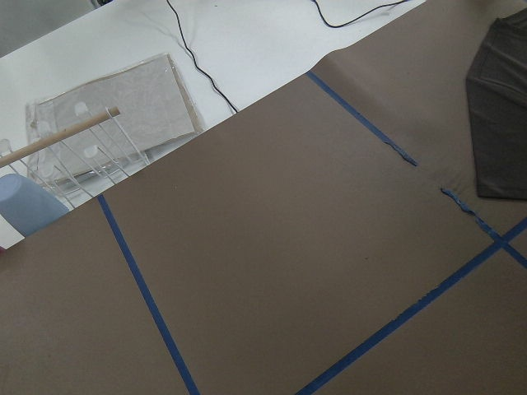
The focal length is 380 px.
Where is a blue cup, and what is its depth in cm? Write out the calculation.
Position in the image: (28, 206)
Opposite edges: (7, 221), (41, 187)
Apparent span = √((41 − 7)² + (221 − 187)²) = 48 px
Actual span ≈ 6.8 cm
Depth = focal length × actual span ÷ apparent span = 380 × 6.8 ÷ 48 = 53.8 cm
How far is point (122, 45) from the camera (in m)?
0.96
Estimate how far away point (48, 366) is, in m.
0.48
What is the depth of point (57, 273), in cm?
54.3
